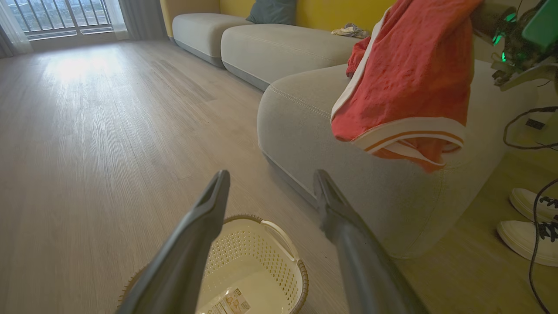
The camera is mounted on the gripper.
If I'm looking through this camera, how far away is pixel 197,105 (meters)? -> About 1.277 m.
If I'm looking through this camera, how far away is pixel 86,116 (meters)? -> About 1.120 m.
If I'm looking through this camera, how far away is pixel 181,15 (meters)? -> About 2.251 m.
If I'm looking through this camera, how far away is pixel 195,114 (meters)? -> About 1.176 m.
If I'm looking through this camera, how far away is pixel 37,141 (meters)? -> About 0.931 m.
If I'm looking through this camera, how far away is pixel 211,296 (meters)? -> About 0.471 m.
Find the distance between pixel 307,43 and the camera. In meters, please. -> About 1.073 m.
